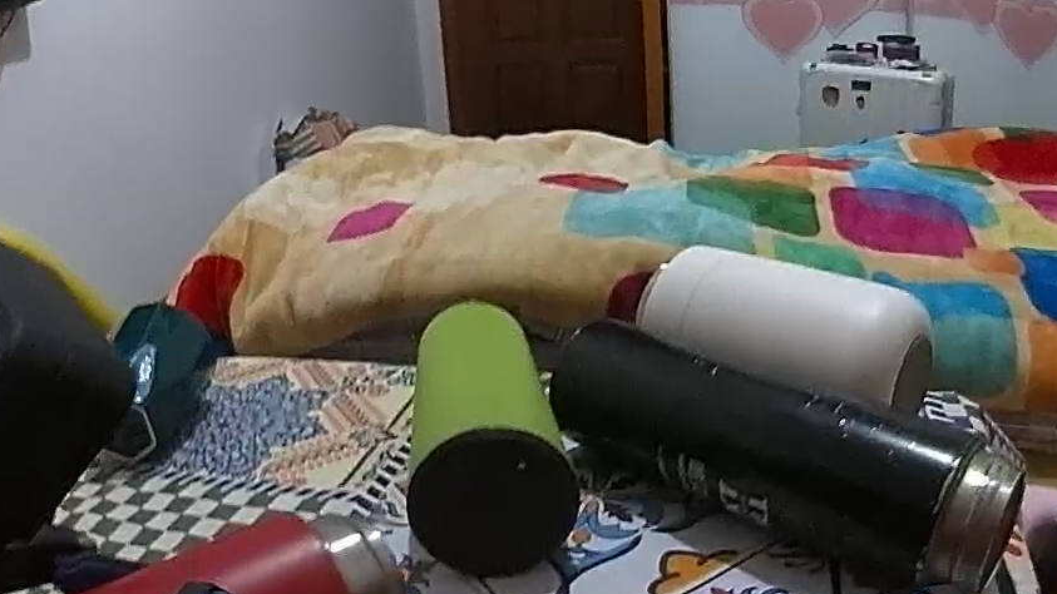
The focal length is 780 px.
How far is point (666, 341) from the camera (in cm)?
37.2
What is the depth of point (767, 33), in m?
1.963
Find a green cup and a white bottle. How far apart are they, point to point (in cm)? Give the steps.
Green cup: pixel (494, 490), depth ≈ 28.0 cm
White bottle: pixel (779, 321), depth ≈ 33.5 cm
Difference across the image ≈ 13.7 cm
Depth difference = 33.5 − 28.0 = 5.5 cm
Distance = √(difference across the image² + depth difference²) = √(13.7² + 5.5²) = 14.8 cm
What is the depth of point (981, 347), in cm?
61.5
